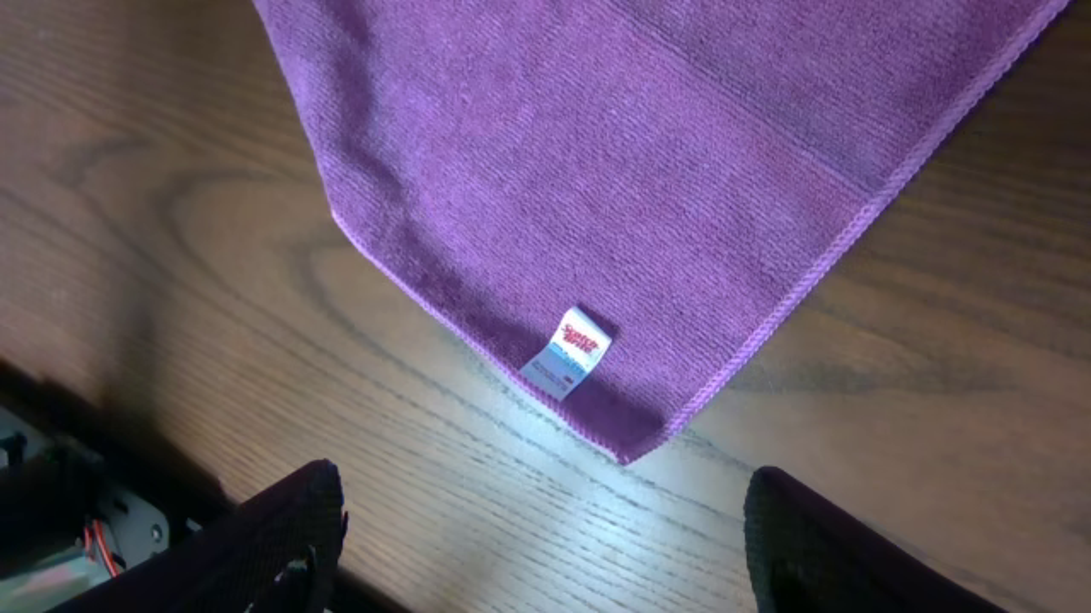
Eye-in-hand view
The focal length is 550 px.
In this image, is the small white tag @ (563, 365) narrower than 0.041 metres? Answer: yes
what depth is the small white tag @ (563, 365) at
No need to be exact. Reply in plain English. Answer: From the viewpoint of this photo, the small white tag @ (563, 365) is 0.22 metres away.
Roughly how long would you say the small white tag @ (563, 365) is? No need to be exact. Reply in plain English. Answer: Lengthwise, the small white tag @ (563, 365) comes in at around 0.03 metres.
